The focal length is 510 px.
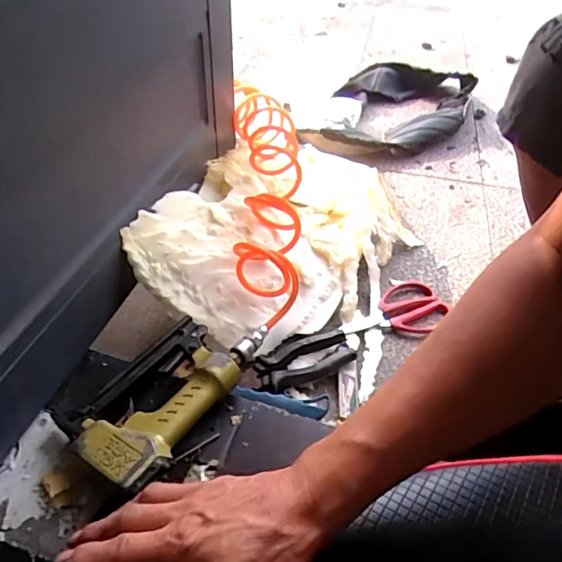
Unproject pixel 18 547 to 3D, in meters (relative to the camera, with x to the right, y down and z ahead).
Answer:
(-0.224, 0.227, 0.434)

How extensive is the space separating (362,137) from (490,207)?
30.5 centimetres

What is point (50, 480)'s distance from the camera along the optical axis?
0.464 meters

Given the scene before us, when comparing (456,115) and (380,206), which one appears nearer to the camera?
(380,206)

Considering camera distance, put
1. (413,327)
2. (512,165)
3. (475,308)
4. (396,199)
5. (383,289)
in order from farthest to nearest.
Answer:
(512,165), (396,199), (383,289), (413,327), (475,308)

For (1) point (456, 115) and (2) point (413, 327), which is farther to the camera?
(1) point (456, 115)

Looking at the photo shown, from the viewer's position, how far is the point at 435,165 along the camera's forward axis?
107.1 centimetres

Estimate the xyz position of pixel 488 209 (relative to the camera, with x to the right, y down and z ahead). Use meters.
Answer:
(0.390, -0.134, 0.958)

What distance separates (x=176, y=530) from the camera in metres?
0.292

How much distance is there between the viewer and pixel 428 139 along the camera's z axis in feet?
3.674

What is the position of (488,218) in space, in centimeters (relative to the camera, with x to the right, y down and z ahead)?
(38.1, -11.4, 93.5)

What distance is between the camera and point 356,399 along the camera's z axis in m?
0.608

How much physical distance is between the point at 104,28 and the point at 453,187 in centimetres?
68.6

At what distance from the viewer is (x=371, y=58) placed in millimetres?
1687

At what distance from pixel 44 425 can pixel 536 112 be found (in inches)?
20.83

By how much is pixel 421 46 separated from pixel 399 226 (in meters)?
1.217

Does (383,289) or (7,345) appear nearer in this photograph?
(7,345)

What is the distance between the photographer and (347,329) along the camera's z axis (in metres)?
0.687

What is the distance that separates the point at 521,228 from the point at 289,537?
31.65 inches

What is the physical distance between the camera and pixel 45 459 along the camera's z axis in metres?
0.489

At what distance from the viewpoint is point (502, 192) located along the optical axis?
3.282ft

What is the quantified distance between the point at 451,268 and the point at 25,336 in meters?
0.620

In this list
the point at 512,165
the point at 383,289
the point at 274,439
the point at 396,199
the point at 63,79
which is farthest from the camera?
the point at 512,165
